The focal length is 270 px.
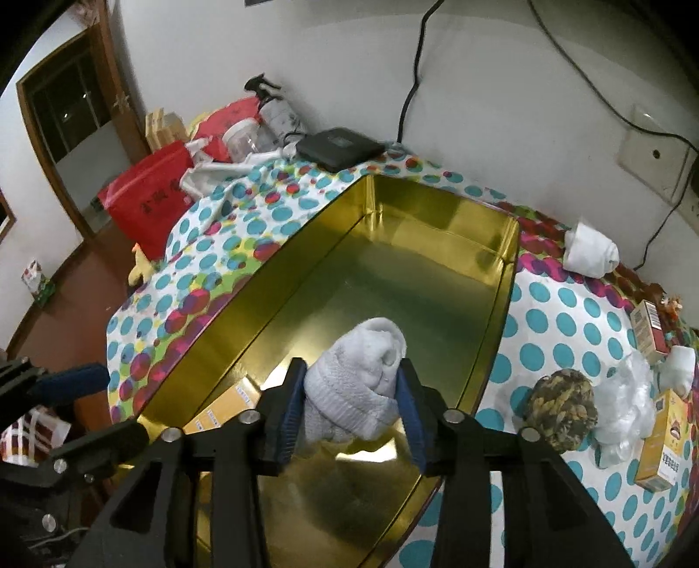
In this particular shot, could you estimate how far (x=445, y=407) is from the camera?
80 millimetres

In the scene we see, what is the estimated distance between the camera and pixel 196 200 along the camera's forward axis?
0.374 m

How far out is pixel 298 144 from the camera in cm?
37.4

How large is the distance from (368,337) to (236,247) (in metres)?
0.223

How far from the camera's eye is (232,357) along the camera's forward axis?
18.5cm

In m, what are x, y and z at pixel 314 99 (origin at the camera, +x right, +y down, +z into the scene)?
(-0.064, -0.363, 0.394)

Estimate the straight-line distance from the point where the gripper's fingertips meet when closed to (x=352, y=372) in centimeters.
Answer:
2.3

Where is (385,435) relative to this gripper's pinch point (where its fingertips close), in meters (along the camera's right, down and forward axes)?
(0.022, 0.050, 0.023)

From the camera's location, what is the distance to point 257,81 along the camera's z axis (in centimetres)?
37.4

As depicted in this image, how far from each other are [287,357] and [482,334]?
14.7 cm

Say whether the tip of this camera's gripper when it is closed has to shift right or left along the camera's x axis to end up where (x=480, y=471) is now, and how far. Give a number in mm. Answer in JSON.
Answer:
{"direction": "right", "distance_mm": 31}

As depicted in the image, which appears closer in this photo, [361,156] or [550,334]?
[550,334]

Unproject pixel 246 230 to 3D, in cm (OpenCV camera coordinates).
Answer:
(-12.1, -7.7, 29.3)

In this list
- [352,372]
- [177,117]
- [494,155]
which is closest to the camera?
[352,372]

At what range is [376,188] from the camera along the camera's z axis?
25.8 centimetres

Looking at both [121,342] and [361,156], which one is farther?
[361,156]

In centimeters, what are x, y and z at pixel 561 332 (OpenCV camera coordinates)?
(18.4, 3.1, 17.8)

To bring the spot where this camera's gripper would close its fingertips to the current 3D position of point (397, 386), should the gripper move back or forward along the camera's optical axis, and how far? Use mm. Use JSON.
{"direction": "back", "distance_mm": 22}

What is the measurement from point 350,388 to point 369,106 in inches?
16.44

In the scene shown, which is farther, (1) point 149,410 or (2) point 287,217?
(2) point 287,217

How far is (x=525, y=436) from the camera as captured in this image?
0.061 m

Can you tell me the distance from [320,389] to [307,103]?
511 millimetres

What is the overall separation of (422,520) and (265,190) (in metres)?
0.396

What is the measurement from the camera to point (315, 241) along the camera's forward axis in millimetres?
227

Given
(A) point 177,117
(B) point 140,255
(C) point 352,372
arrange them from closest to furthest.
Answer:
(C) point 352,372 < (A) point 177,117 < (B) point 140,255

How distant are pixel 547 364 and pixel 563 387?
0.198 ft

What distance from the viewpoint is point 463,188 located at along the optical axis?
0.311 m
